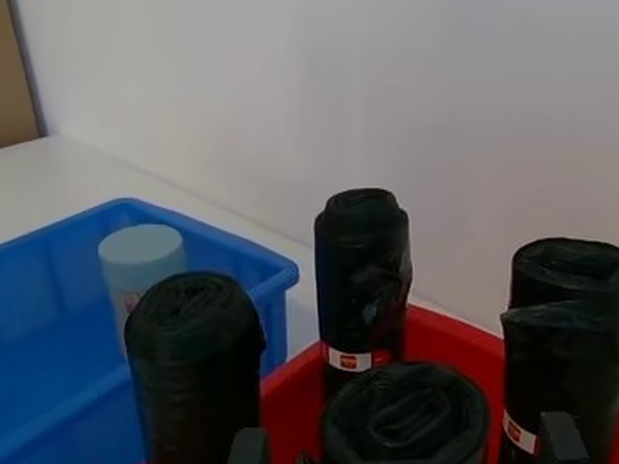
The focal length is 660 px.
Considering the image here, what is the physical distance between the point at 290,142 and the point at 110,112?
0.275 metres

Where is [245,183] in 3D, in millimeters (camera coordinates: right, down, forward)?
(-56, -43, 594)

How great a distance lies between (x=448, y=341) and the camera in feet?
1.135

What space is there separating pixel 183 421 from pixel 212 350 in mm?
26

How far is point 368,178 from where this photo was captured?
480mm

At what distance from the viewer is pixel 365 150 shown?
473 mm

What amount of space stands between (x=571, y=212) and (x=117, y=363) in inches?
11.97

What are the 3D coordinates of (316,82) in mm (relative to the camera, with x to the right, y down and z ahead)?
(6, -109, 482)

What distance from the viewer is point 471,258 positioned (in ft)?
1.445

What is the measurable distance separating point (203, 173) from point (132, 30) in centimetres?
14.6

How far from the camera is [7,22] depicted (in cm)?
76.9

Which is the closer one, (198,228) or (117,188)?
(198,228)

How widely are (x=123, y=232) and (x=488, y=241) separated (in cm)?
23.2

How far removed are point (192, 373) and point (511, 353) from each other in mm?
110

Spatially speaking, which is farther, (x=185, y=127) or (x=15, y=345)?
(x=185, y=127)

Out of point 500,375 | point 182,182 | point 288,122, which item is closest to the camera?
point 500,375

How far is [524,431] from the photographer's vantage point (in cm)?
23.9

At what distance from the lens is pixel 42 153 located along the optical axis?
0.761 metres

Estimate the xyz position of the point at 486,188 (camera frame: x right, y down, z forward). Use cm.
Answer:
(11.3, -2.8, 41.1)

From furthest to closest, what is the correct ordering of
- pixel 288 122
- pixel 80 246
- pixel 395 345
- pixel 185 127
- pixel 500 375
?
pixel 185 127
pixel 288 122
pixel 80 246
pixel 500 375
pixel 395 345

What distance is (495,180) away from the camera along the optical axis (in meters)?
0.403

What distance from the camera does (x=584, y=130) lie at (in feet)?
1.146

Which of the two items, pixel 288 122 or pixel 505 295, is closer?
pixel 505 295
